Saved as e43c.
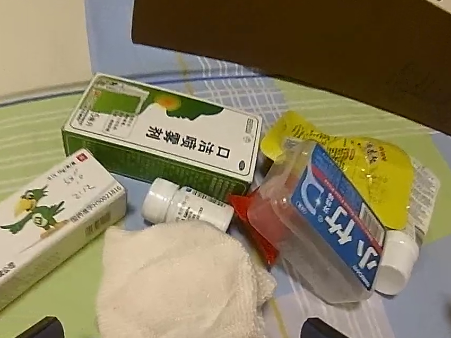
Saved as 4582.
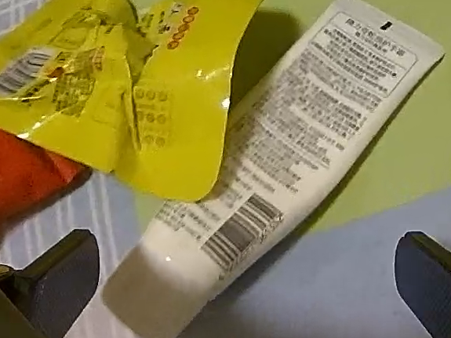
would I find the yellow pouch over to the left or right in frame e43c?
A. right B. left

A.

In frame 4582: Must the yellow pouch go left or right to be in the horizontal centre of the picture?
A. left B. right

B.

